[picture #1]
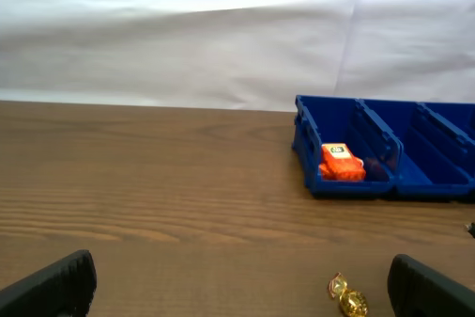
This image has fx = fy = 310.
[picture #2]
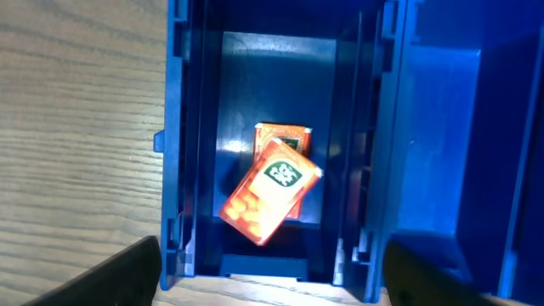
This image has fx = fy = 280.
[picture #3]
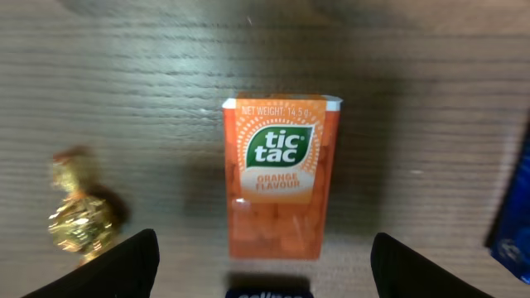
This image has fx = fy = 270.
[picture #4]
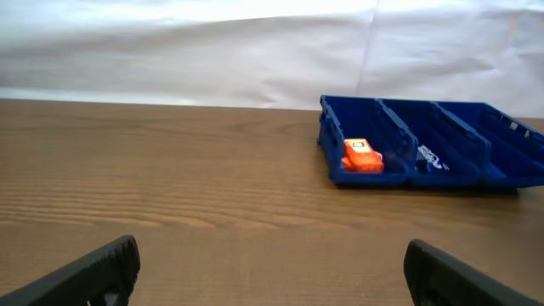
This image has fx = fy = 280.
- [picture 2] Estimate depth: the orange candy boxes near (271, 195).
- 15.4 centimeters.
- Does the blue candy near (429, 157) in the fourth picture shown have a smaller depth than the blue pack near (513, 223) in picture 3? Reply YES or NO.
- NO.
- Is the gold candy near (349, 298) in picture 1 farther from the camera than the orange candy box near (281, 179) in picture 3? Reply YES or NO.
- YES.
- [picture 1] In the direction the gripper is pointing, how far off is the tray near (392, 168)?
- 25.6 centimeters.
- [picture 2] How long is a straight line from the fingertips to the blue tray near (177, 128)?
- 5.9 centimeters.
